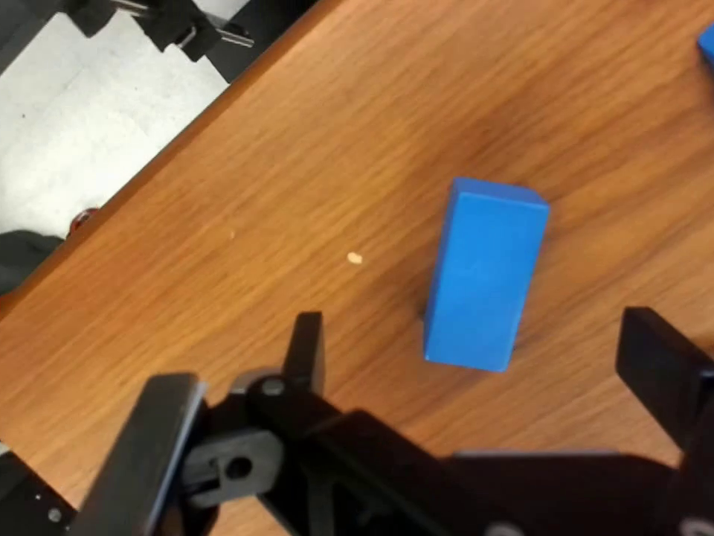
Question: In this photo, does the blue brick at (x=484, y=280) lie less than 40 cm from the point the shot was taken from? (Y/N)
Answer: Y.

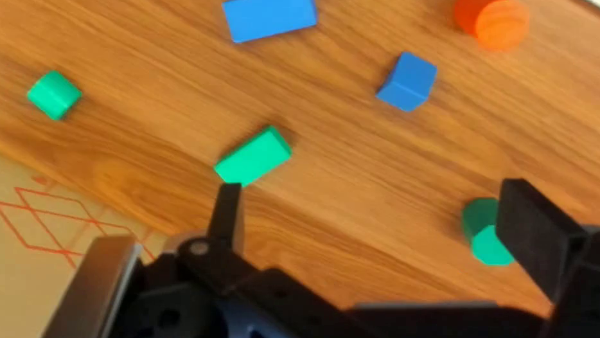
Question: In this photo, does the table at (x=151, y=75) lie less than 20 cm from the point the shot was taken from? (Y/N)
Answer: N.

